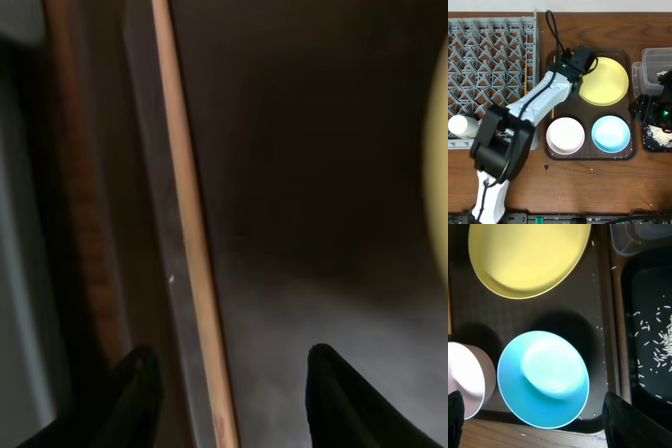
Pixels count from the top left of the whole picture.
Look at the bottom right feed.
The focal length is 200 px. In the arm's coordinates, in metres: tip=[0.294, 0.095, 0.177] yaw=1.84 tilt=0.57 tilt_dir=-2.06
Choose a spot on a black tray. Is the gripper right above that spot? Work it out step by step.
Black tray: at (644, 348)
Spot straight below the gripper: (592, 356)
Error right in the image ≈ 0.060 m
Error up in the image ≈ 0.013 m
Image right, in the arm's axes = (cos(yaw), sin(yaw)) = (cos(1.84), sin(1.84)) = (-0.266, 0.964)
Image up, in the arm's axes = (-sin(yaw), cos(yaw)) = (-0.964, -0.266)
Move = error right × image right + error up × image up = 0.060 × (-0.266, 0.964) + 0.013 × (-0.964, -0.266) = (-0.028, 0.054) m
Goal = tip + move = (0.294, 0.095) + (-0.028, 0.054) = (0.266, 0.149) m
Distance to move = √((-0.028)² + 0.054²) = 0.061 m
Lined up (within 0.02 m)? 0.061 ≥ 0.02, so no
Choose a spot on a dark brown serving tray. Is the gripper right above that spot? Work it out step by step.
Dark brown serving tray: at (461, 317)
Spot straight below the gripper: (592, 356)
Error right in the image ≈ -0.222 m
Error up in the image ≈ 0.053 m
Image right, in the arm's axes = (cos(yaw), sin(yaw)) = (cos(1.84), sin(1.84)) = (-0.266, 0.964)
Image up, in the arm's axes = (-sin(yaw), cos(yaw)) = (-0.964, -0.266)
Move = error right × image right + error up × image up = -0.222 × (-0.266, 0.964) + 0.053 × (-0.964, -0.266) = (0.008, -0.228) m
Goal = tip + move = (0.294, 0.095) + (0.008, -0.228) = (0.302, -0.133) m
Distance to move = √(0.008² + (-0.228)²) = 0.228 m
Lined up (within 0.02 m)? 0.228 ≥ 0.02, so no
